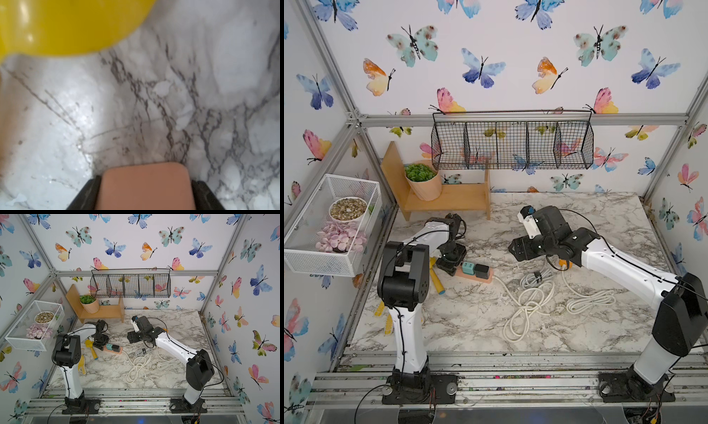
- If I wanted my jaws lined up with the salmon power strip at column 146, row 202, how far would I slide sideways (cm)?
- 0.1 centimeters to the right
